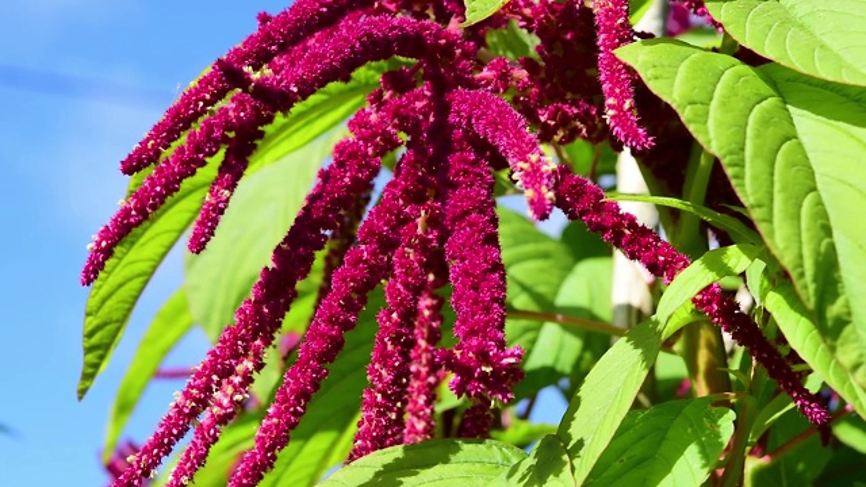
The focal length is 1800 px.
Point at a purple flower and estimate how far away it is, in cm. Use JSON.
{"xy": [667, 269], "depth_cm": 87.6}
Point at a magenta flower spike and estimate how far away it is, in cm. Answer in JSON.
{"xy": [260, 114], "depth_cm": 93.1}
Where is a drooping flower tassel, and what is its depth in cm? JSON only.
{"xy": [476, 287], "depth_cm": 84.0}
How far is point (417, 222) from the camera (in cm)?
92.4
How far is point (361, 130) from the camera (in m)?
0.957
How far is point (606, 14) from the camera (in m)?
0.883
